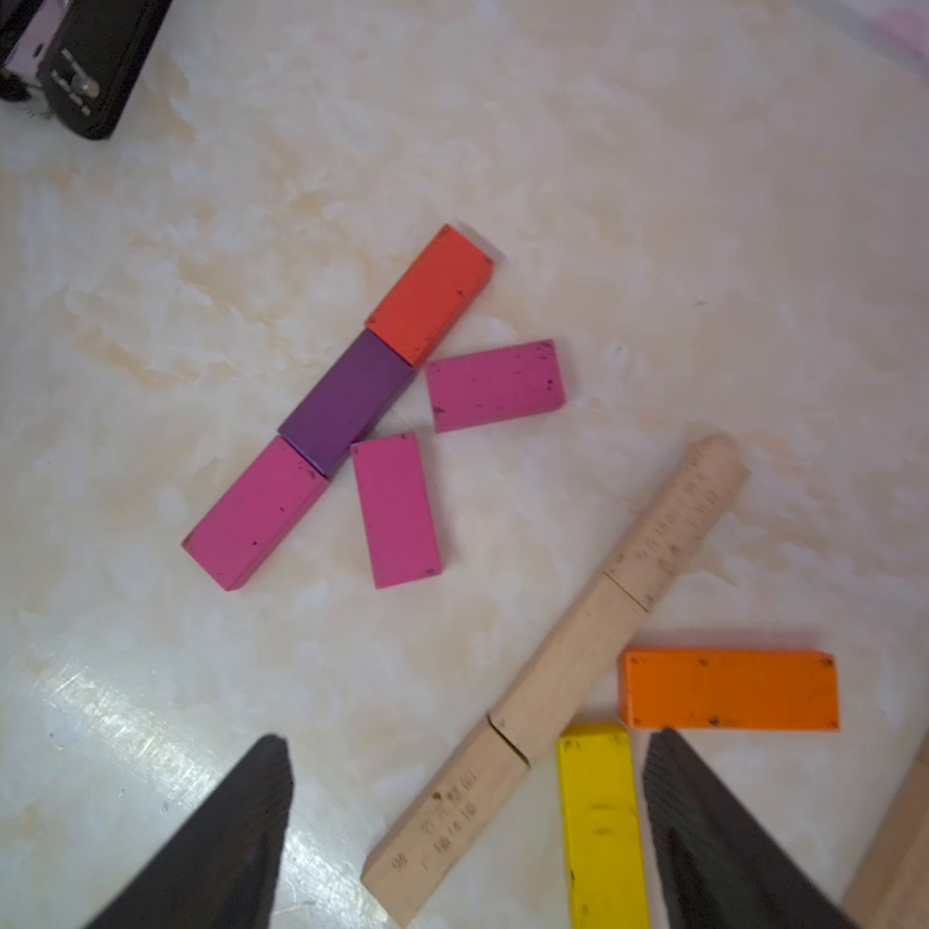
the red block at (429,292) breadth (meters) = 0.03
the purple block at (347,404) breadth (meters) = 0.03
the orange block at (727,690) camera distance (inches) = 9
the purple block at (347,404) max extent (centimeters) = 6
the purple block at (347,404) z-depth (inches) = 9
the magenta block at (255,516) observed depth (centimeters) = 23
